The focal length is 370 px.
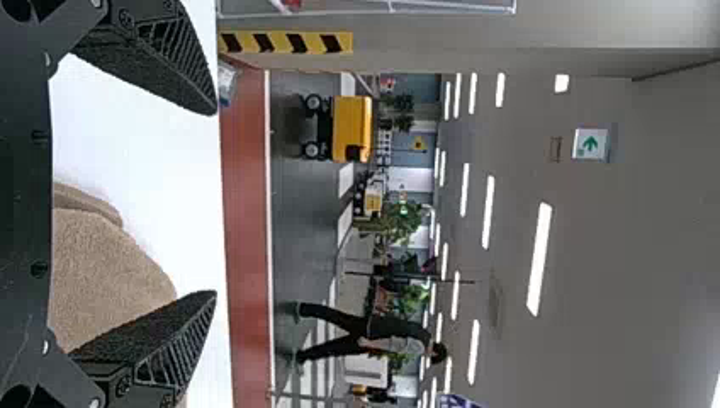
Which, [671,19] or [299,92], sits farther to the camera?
[299,92]

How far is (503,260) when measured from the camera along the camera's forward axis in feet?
18.141

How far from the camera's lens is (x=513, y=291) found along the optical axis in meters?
4.938

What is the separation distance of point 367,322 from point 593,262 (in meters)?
2.624

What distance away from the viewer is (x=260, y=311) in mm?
3121

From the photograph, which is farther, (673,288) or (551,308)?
(551,308)

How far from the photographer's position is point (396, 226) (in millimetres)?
9190

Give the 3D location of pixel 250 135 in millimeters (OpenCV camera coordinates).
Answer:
(-812, -499, 2723)

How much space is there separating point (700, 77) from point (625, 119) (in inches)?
25.42

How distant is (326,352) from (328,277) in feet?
5.600

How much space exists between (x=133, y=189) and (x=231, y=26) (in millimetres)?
1910

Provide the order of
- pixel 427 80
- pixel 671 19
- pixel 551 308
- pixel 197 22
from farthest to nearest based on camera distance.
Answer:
pixel 427 80 → pixel 551 308 → pixel 671 19 → pixel 197 22

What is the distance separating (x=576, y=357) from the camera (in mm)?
3185

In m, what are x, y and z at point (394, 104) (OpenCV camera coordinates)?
(1.047, -2.957, 11.115)

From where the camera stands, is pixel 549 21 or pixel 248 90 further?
pixel 248 90

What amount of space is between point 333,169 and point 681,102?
4710 mm

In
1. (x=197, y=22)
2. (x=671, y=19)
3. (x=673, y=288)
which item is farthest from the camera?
(x=673, y=288)

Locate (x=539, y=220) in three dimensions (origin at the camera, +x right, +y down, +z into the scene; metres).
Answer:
(2.026, 0.200, 4.147)

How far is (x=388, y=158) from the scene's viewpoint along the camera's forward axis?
10839mm

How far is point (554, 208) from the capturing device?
149.30 inches

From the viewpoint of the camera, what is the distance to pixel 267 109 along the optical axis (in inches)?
119.68

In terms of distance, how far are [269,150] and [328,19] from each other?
1.435 metres

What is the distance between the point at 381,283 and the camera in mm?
13635
